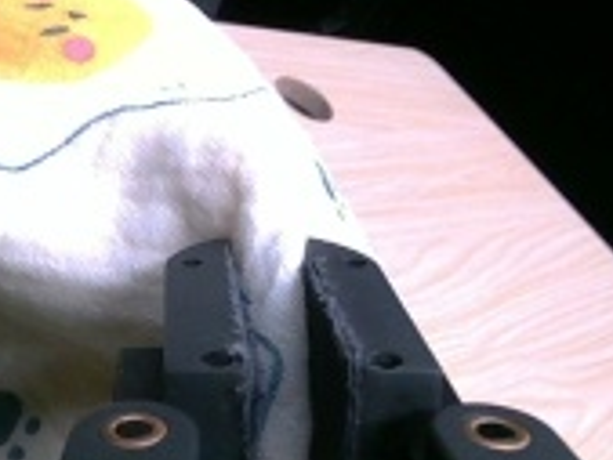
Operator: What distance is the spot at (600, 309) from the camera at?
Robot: About 61.8 cm from the camera.
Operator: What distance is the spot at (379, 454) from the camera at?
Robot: About 7.9 cm from the camera.
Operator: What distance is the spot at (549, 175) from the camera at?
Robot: About 152.2 cm from the camera.
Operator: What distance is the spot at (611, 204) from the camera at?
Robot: About 145.0 cm from the camera.
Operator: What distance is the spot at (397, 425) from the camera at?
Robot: About 7.9 cm from the camera.
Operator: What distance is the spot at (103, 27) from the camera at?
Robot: About 13.9 cm from the camera.
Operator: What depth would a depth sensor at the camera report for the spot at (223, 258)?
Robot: It's about 10.1 cm away.
